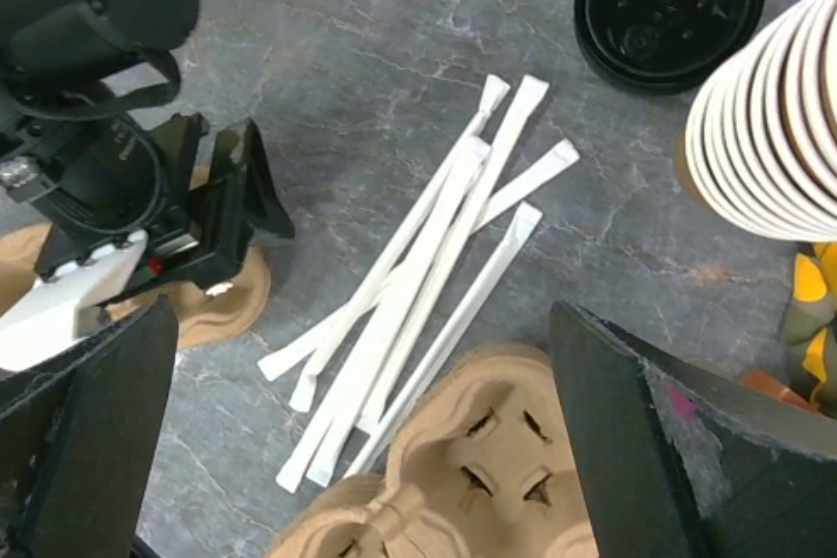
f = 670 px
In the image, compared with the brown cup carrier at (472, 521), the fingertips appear higher.
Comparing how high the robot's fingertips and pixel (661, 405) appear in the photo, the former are higher.
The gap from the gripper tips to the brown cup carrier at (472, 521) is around 23 cm.
